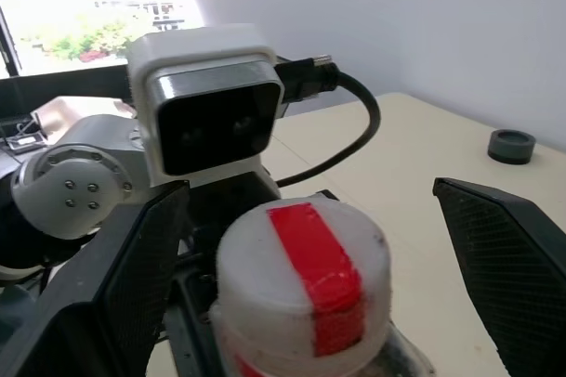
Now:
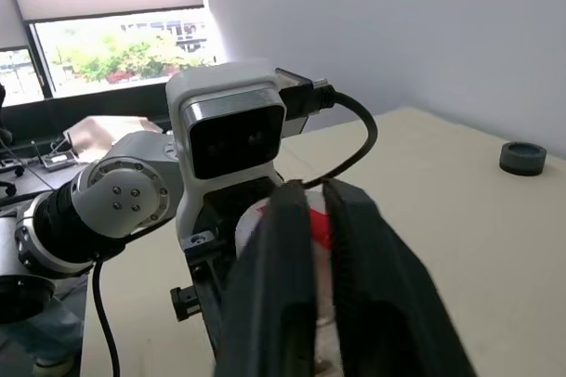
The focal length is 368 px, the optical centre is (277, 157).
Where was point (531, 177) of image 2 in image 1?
[519, 166]
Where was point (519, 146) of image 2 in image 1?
[509, 134]
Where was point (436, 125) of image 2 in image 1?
[422, 111]
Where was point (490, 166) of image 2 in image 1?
[478, 154]
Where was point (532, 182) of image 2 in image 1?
[519, 171]
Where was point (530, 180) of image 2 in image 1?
[518, 169]
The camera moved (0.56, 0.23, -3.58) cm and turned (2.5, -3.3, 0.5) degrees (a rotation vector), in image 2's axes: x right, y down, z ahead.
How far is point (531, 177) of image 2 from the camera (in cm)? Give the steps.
Same point in image 1: (519, 166)
Lens distortion: small
Corrected for the turn = (519, 166) rotated by (-2.5, 3.3, -0.5) degrees = (551, 181)
Shift in x = 551 - 531 = 20 px
Pixels from centre = 551 - 277 = 274 px
Depth = (focal length * move right - pixels from centre * move ahead) / shift = (368 * 0.56 - 274 * (-3.58)) / 20 = (206.08 - (-980.92)) / 20 = 1187 / 20 = 59.4 cm
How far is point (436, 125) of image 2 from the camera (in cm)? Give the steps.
Same point in image 1: (422, 111)
Lens distortion: small
Corrected for the turn = (422, 111) rotated by (-2.5, 3.3, -0.5) degrees = (446, 125)
Shift in x = 446 - 436 = 10 px
Pixels from centre = 446 - 277 = 169 px
Depth = (focal length * move right - pixels from centre * move ahead) / shift = (368 * 0.56 - 169 * (-3.58)) / 10 = (206.08 - (-605.02)) / 10 = 811.1 / 10 = 81.1 cm
